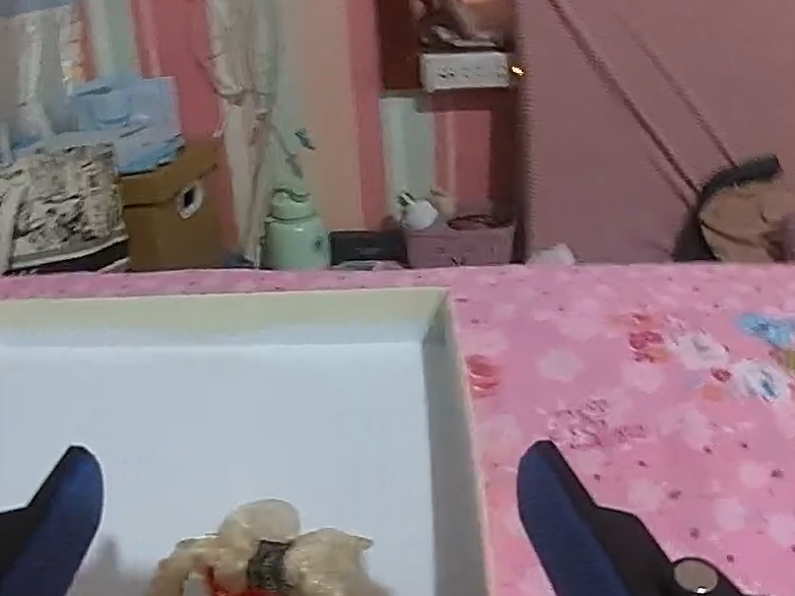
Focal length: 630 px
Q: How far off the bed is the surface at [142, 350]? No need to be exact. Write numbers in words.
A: zero centimetres
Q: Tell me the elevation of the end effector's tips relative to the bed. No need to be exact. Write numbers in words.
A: ten centimetres
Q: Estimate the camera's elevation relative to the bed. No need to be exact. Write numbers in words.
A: nineteen centimetres
